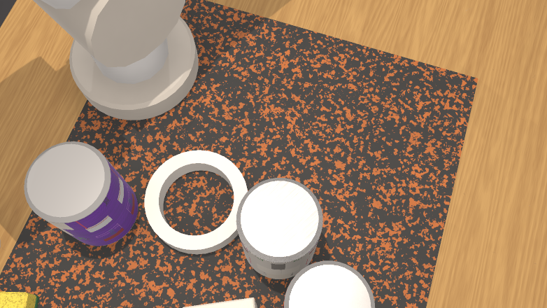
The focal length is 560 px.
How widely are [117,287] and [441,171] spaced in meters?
0.359

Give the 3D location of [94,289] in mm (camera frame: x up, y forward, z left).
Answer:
(-135, 561, 179)

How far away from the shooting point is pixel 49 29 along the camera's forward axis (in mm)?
666

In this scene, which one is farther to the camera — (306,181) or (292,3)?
(292,3)

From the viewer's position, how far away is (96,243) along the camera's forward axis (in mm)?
559

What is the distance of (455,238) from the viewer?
57.7 cm

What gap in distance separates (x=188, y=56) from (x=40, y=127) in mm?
181

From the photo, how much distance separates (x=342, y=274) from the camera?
45.5 cm

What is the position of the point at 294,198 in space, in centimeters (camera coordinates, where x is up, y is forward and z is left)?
(-3.8, 47.8, -1.8)

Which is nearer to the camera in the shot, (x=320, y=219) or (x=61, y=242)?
(x=320, y=219)

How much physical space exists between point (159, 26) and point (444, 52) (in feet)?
1.101

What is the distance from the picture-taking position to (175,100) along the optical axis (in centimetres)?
61.7

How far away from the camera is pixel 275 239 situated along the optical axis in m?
0.466

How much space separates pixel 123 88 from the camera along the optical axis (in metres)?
0.599

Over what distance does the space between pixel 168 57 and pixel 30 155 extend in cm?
18.3

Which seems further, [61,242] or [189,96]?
[189,96]

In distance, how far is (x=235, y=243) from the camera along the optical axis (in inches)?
22.67
